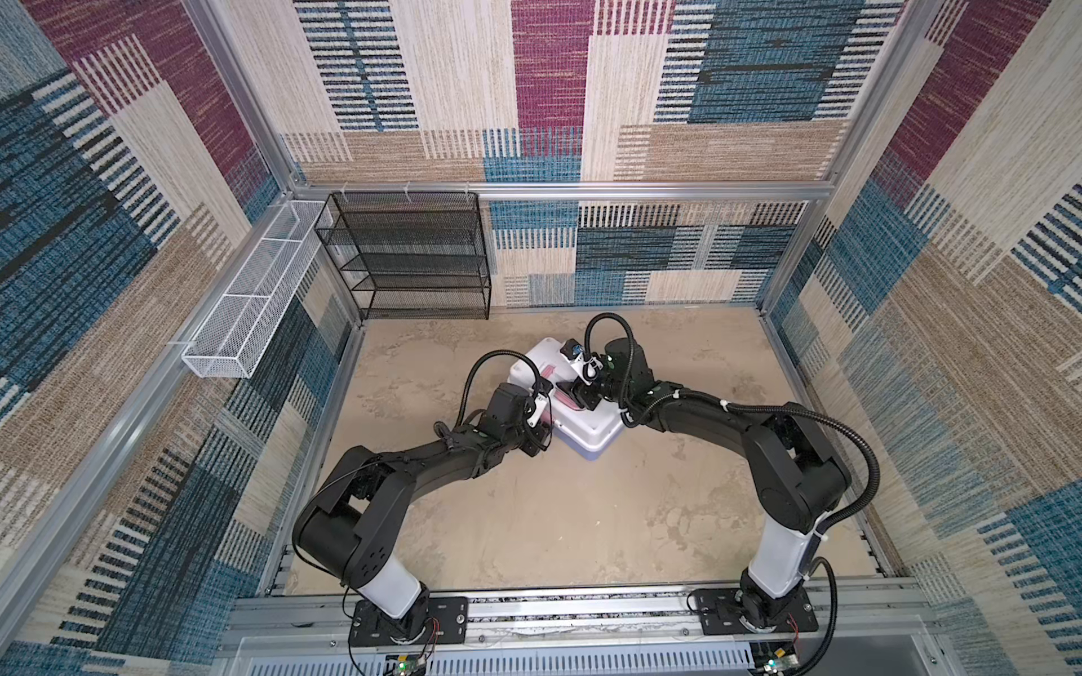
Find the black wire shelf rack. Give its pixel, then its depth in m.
(403, 256), 1.129 m
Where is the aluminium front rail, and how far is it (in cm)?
(291, 623), 75.7 cm
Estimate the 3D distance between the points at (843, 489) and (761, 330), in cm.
74.2
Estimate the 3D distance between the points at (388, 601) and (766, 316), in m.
1.187
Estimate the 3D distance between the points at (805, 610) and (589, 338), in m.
0.609
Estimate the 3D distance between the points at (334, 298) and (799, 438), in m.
1.126
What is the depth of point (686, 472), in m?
0.929
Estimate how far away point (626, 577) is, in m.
0.798
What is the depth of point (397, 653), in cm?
72.3
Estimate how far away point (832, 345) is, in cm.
99.9
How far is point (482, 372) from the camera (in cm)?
77.0
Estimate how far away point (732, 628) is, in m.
0.735
